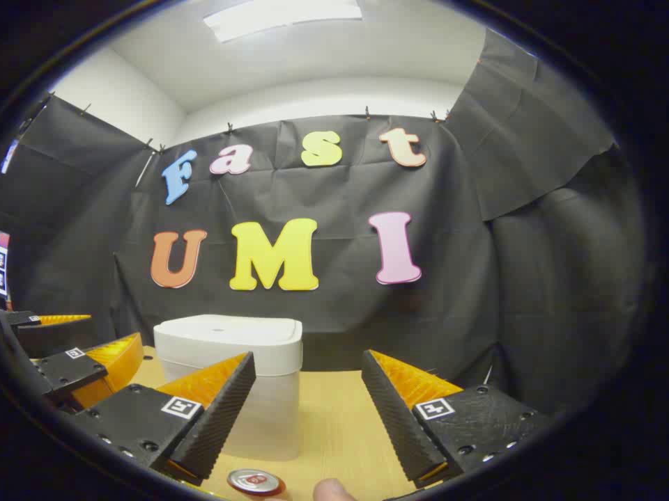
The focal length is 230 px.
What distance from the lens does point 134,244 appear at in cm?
83.3

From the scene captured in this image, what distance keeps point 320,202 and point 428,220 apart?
0.44 metres

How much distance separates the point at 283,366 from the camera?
212 mm

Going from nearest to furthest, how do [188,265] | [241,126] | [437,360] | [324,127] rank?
[437,360]
[188,265]
[324,127]
[241,126]

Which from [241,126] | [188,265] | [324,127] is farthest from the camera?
[241,126]

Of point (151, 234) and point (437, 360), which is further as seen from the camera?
point (151, 234)

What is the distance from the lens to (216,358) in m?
0.19

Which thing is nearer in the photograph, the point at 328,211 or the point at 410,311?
the point at 410,311

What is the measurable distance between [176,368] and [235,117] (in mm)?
2034

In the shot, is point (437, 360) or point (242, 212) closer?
point (437, 360)

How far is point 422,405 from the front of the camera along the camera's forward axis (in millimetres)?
67

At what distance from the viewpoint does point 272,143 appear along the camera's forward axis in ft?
3.29

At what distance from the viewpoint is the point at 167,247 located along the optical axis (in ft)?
2.79

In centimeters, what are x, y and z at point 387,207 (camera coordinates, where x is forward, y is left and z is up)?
(84.7, -21.3, 19.2)

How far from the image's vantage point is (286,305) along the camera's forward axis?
0.79m

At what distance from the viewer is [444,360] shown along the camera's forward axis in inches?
27.19

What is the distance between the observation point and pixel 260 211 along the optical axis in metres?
0.88

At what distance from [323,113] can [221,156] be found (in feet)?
2.11

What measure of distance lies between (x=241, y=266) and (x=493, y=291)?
1.02 meters

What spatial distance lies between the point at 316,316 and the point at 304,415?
411mm

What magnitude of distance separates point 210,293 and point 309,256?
45.3cm

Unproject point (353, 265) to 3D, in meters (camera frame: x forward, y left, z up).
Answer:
(0.802, -0.070, -0.061)

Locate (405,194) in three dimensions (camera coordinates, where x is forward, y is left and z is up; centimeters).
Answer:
(84.1, -29.2, 25.6)
